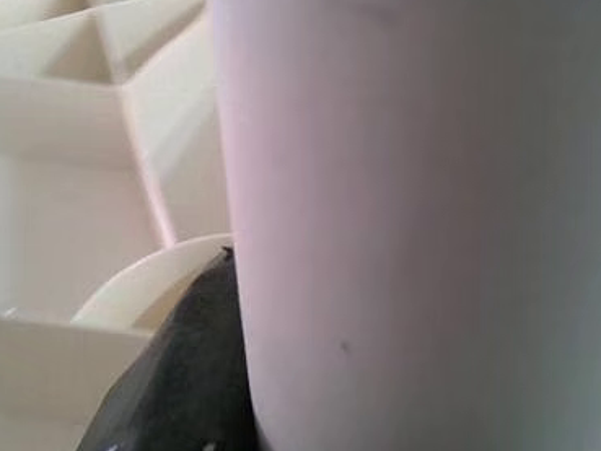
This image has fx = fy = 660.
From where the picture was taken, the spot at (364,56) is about 5 cm away.
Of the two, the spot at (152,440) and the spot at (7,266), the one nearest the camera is the spot at (152,440).
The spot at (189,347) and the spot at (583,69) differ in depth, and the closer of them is the spot at (583,69).
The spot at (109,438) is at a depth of 6 cm.
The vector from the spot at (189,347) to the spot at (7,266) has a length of 17 cm.
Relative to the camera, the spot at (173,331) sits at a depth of 7 cm.
